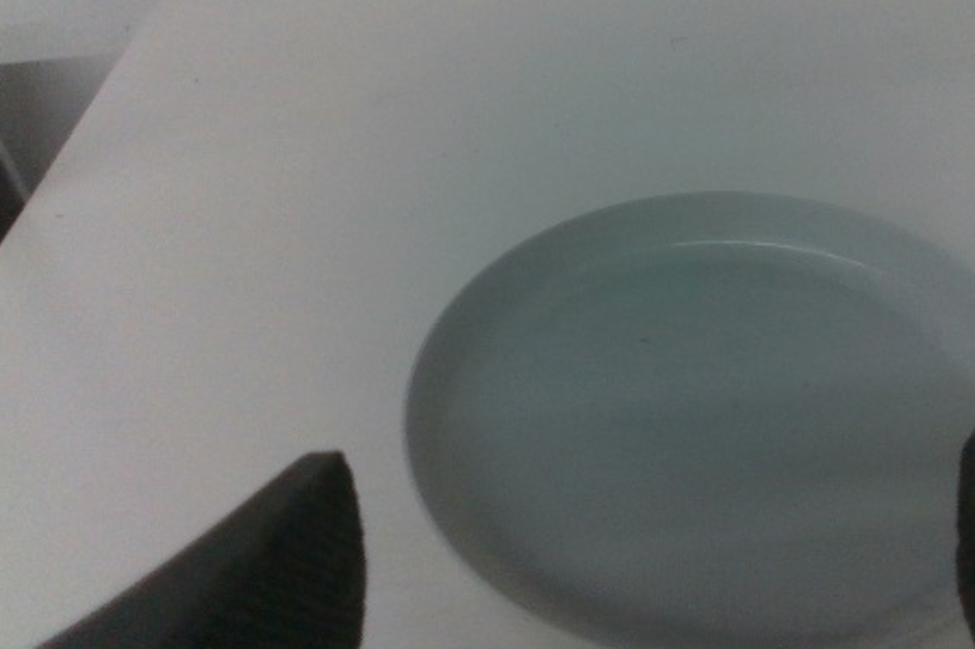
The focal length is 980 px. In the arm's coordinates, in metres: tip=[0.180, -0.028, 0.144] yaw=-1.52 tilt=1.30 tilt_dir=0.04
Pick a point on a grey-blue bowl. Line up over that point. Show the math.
Grey-blue bowl: pixel (726, 409)
Going straight down, the gripper lands: below the image
Offset right in the image ≈ 0.026 m
Offset up in the image ≈ 0.140 m
Image right, in the arm's axes = (cos(yaw), sin(yaw)) = (cos(-1.52), sin(-1.52)) = (0.051, -0.999)
Image up, in the arm's axes = (-sin(yaw), cos(yaw)) = (0.999, 0.051)
Move = offset right × image right + offset up × image up = 0.026 × (0.051, -0.999) + 0.140 × (0.999, 0.051) = (0.141, -0.019) m
Goal = tip + move = (0.180, -0.028) + (0.141, -0.019) = (0.321, -0.047) m
Length of the move = √(0.141² + (-0.019)²) = 0.142 m
Lined up before the move (within 0.02 m)? 0.142 ≥ 0.02, so no
